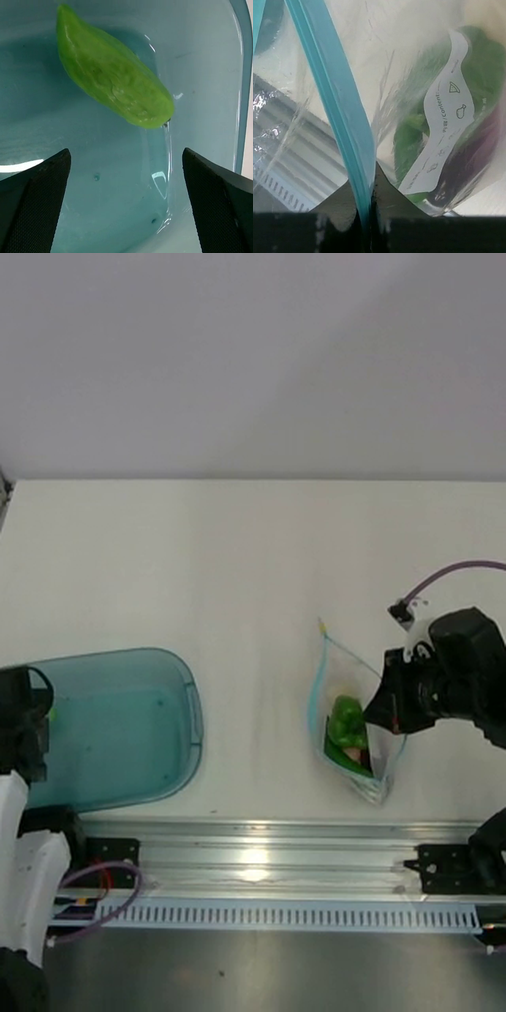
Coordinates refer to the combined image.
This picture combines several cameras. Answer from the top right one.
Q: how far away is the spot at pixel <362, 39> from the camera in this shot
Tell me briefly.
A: Seen from the camera, the spot at pixel <362, 39> lies at a depth of 34.3 centimeters.
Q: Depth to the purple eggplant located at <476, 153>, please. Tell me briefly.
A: The z-distance from the camera to the purple eggplant located at <476, 153> is 29.8 centimeters.
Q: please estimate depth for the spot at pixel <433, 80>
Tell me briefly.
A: The depth of the spot at pixel <433, 80> is 30.1 centimeters.
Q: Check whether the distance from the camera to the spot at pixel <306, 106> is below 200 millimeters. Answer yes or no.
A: No.
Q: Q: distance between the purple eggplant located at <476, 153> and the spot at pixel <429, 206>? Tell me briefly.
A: From the purple eggplant located at <476, 153> to the spot at pixel <429, 206> it is 7.7 centimeters.
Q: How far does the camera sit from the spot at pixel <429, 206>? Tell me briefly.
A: From where the picture was taken, the spot at pixel <429, 206> is about 31.3 centimeters away.
